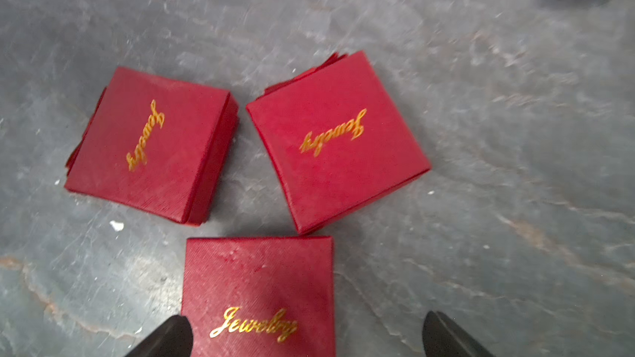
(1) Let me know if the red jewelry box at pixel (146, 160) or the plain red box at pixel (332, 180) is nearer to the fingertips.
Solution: the plain red box
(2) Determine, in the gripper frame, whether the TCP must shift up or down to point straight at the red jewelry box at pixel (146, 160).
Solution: up
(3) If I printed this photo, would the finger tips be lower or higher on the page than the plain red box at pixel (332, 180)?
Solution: lower
